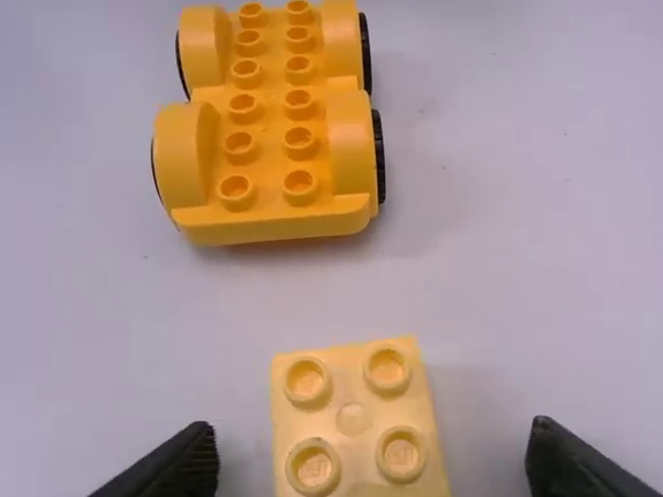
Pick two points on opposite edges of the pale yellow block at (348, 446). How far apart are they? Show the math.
Physical size ≈ 3.1 cm
Endpoints: (273, 451), (438, 442)
Apparent size = √((438 - 273)² + (451 - 442)²) = 165 px
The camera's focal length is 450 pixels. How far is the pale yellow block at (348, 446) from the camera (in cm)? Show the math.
Depth = focal length × physical size / apparent size = 450 × 3.1 / 165 = 8.5 cm
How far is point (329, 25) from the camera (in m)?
0.139
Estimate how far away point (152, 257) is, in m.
0.135
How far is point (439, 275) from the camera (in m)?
0.129
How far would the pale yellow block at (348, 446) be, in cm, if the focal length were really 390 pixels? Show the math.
Depth = focal length × physical size / apparent size = 390 × 3.1 / 165 = 7.3 cm
